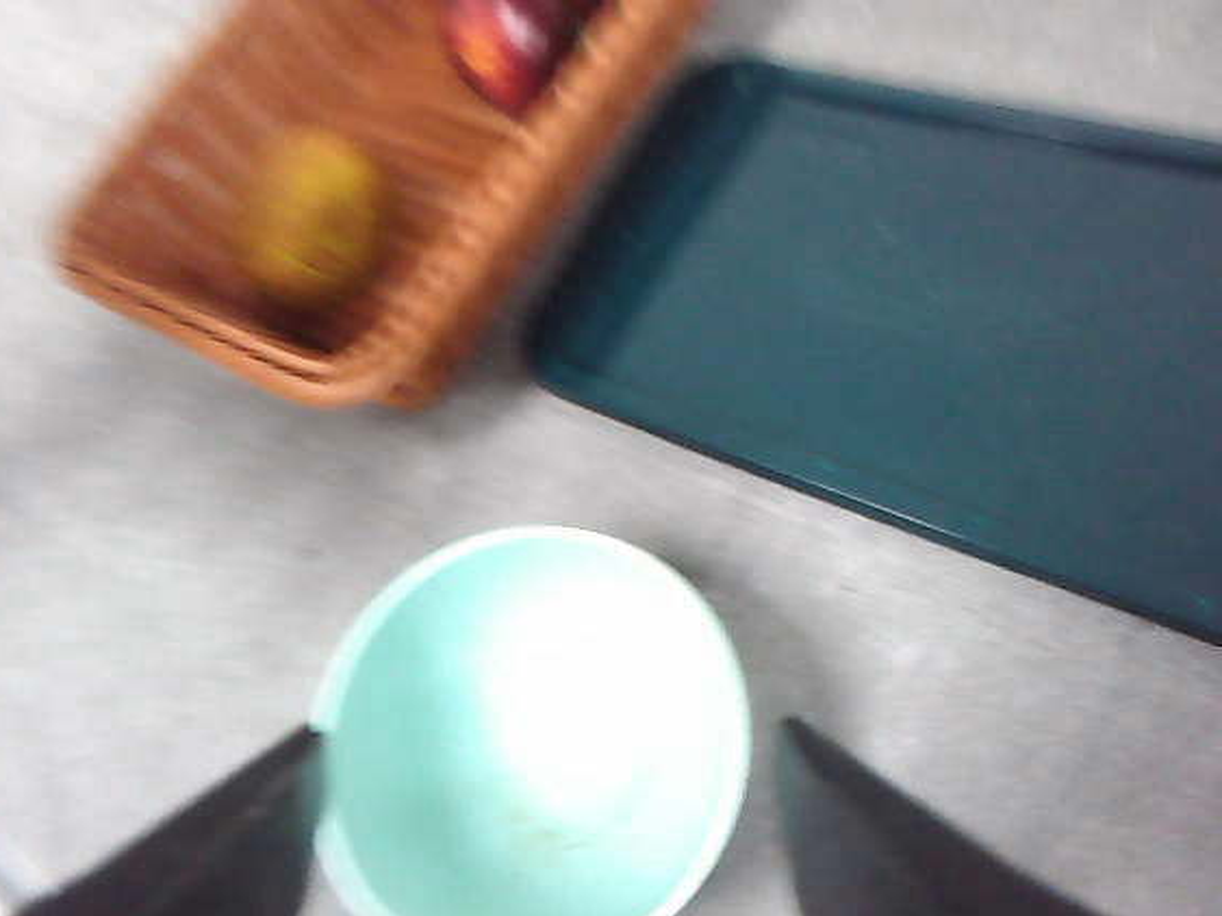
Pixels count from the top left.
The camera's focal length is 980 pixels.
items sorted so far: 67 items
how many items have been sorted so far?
67 items
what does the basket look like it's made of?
it looks like woven wicker or something made to look like it.
More than 10cm wide: is that true of the yellowish-tan fruit @ (315, 211)? Return a boolean.
false
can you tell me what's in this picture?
a gripper is over a pale mint bowl on a grey surface, with a dark teal tray and a brown basket holding a yellow item and a shiny red one nearby.
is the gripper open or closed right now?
it's open
